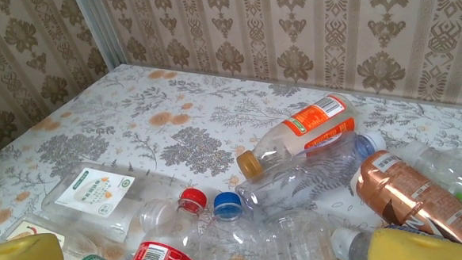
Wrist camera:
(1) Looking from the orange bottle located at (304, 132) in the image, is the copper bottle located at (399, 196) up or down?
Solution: down
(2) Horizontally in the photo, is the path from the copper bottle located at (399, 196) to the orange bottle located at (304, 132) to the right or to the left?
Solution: left
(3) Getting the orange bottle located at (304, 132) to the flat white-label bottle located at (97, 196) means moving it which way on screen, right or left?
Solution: left
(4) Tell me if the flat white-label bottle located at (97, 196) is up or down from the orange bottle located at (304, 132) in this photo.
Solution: down
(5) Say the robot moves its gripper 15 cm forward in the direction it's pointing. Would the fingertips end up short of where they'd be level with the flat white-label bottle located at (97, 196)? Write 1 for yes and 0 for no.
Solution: 1
